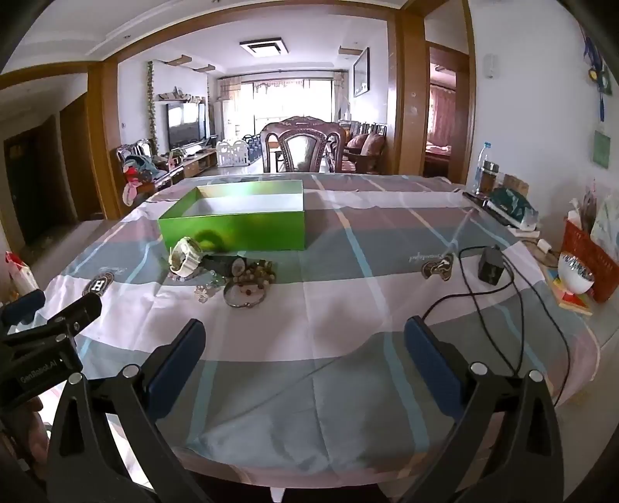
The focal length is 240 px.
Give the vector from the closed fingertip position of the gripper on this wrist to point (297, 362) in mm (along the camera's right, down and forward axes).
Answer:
(-10, 81, 106)

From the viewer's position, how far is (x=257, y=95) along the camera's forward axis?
500.8 cm

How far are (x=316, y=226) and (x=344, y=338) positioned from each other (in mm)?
286

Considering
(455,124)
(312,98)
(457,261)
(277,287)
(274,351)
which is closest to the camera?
(274,351)

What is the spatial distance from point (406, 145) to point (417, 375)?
2.392m

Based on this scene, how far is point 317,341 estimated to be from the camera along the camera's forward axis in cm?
26.0

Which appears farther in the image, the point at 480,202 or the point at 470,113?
the point at 470,113

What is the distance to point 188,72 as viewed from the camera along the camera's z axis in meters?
3.497

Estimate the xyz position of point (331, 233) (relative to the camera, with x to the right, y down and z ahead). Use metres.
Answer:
(0.051, -0.037, 0.480)

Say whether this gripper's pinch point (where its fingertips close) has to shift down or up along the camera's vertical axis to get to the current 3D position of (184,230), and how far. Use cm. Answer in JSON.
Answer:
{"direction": "up", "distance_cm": 7.4}

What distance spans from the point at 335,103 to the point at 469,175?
5.212 meters

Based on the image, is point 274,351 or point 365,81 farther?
point 365,81

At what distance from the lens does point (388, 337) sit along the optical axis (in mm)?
257

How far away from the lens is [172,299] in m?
0.307

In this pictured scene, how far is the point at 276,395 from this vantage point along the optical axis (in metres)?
0.200

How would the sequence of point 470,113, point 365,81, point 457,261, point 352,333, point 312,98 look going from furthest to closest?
point 312,98 → point 365,81 → point 470,113 → point 457,261 → point 352,333

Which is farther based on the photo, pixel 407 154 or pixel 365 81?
pixel 365 81

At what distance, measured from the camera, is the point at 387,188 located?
2.472ft

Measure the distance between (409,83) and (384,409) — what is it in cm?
255.2

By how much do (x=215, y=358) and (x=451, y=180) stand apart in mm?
3653

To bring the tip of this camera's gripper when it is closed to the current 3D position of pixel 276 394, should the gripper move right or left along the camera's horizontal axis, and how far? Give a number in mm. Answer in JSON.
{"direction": "left", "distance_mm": 30}

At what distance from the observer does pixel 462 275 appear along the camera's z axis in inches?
13.71

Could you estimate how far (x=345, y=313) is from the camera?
0.974 ft

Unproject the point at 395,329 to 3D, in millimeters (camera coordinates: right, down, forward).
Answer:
(110, 95, 268)

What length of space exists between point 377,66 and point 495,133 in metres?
2.895

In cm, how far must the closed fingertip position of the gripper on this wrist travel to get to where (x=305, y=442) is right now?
13.0

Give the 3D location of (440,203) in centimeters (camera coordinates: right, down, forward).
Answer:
(42.0, -15.1, 64.8)
